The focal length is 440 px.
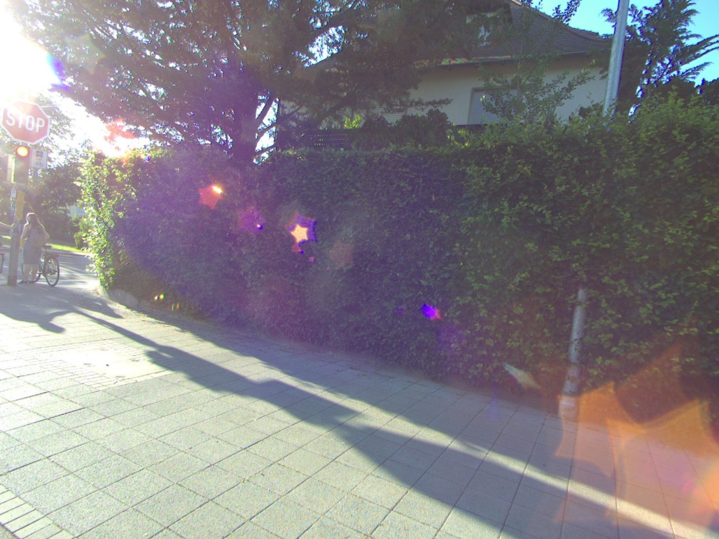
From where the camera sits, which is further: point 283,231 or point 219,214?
point 219,214

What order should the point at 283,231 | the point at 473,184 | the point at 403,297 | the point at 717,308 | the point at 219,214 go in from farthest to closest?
1. the point at 219,214
2. the point at 283,231
3. the point at 403,297
4. the point at 473,184
5. the point at 717,308

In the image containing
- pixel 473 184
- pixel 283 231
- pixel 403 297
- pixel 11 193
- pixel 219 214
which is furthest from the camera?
pixel 11 193

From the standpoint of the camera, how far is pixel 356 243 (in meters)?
6.00

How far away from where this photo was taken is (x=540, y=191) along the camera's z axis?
195 inches

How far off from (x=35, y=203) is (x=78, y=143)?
5348 mm

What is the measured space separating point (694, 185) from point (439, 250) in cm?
252

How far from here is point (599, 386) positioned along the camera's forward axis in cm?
466

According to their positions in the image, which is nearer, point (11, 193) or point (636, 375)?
point (636, 375)

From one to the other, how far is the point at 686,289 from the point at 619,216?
905 mm

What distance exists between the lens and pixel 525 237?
5.00m

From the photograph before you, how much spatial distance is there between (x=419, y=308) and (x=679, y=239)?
2.76 m

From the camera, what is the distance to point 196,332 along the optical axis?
700 centimetres

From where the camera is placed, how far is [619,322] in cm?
463

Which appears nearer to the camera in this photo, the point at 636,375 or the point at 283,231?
the point at 636,375

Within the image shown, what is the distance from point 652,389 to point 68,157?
120 feet

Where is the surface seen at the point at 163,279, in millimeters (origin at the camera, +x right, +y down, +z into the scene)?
(-3606, 179, 8012)

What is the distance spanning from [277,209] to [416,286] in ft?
7.85

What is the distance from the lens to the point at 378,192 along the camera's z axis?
19.2ft

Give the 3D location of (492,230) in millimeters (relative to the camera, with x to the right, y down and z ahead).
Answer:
(1526, -432, 5170)

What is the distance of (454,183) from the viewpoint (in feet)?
17.9

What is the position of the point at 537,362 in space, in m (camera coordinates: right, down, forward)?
(1.98, 1.00, 5.00)

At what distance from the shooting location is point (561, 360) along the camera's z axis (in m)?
4.84
